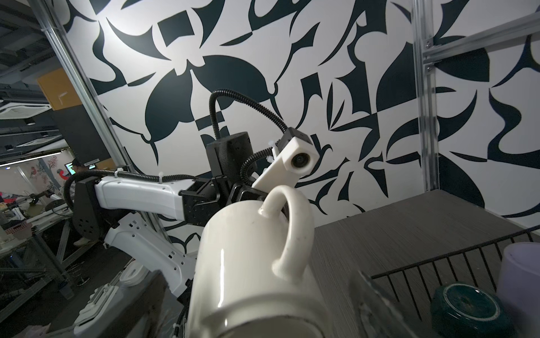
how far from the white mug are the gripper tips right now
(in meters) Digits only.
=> 0.007
